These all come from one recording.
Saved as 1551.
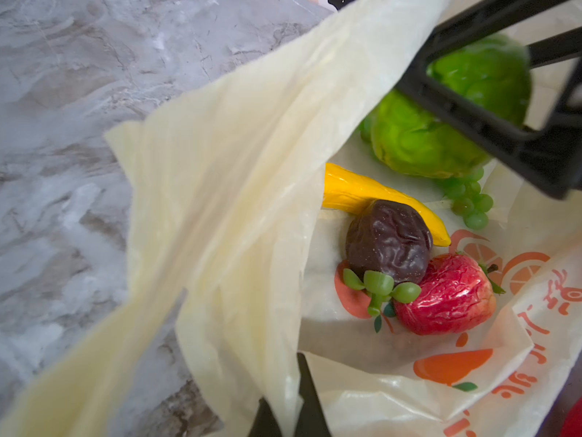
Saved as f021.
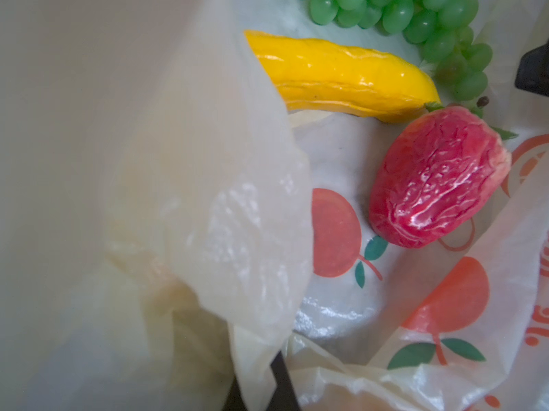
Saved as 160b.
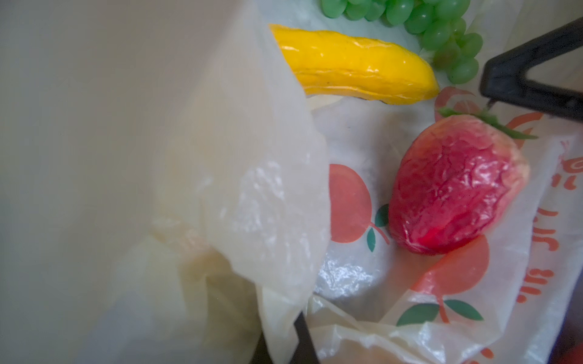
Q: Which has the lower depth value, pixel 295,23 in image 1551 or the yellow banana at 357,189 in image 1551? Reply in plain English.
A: Measured from the camera, the closer of pixel 295,23 in image 1551 and the yellow banana at 357,189 in image 1551 is the yellow banana at 357,189 in image 1551.
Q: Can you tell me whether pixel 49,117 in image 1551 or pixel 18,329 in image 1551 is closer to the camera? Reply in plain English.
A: Between pixel 49,117 in image 1551 and pixel 18,329 in image 1551, the one closer to the camera is pixel 18,329 in image 1551.
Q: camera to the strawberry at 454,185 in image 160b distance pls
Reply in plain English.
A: Judging by eye, the strawberry at 454,185 in image 160b is 9.2 cm from the camera.
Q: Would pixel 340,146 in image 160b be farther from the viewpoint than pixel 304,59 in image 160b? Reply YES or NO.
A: YES
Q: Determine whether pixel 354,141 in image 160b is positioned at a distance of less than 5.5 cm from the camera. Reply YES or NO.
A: NO
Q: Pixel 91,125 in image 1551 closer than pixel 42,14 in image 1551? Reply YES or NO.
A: YES
